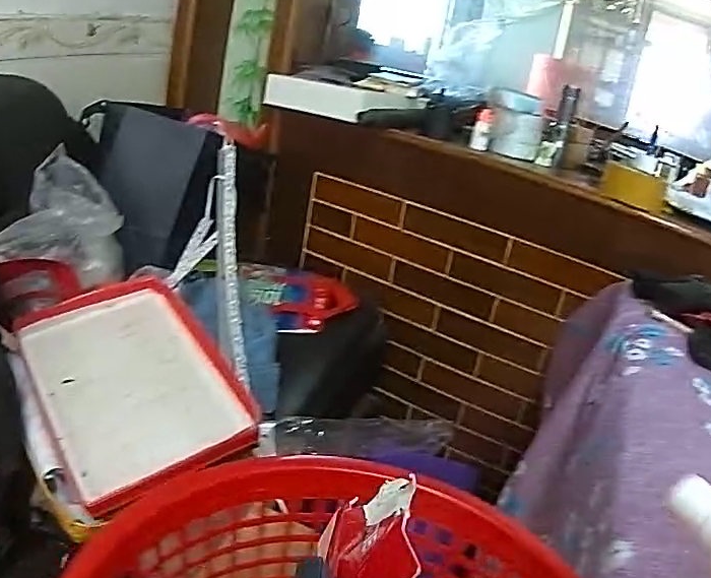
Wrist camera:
What's the straight distance from the surface at (92, 16) over to the surface at (249, 238), in meters?
0.66 m
How far would I have to move to get from the surface at (242, 227) to the surface at (115, 40) in a straight line, in meters?
0.61 m
The surface at (115, 40) or the surface at (242, 145): which one is nearer the camera?
the surface at (242, 145)
What's the distance from my viewpoint to the surface at (519, 67), in meters?
1.12 m
